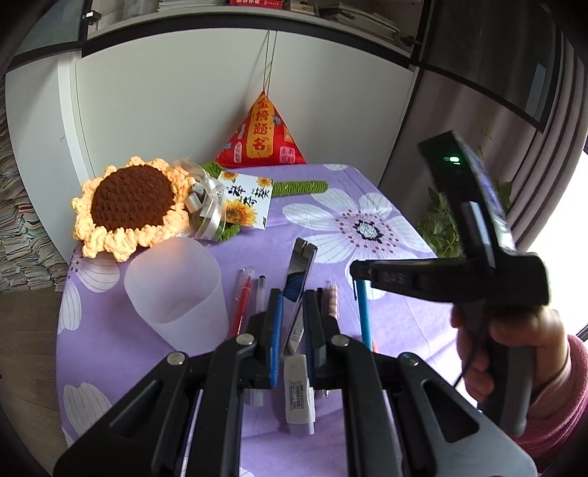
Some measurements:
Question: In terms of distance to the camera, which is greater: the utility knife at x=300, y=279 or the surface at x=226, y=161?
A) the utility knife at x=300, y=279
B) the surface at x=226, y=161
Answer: B

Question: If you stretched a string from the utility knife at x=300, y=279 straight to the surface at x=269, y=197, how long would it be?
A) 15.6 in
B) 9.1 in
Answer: B

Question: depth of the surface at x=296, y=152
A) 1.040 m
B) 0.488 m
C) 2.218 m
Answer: B

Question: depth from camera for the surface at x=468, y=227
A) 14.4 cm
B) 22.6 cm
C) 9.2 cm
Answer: C

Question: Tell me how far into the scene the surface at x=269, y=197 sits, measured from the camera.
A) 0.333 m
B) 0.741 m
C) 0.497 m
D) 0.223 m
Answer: A

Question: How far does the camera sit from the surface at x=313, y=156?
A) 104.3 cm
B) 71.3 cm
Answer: B

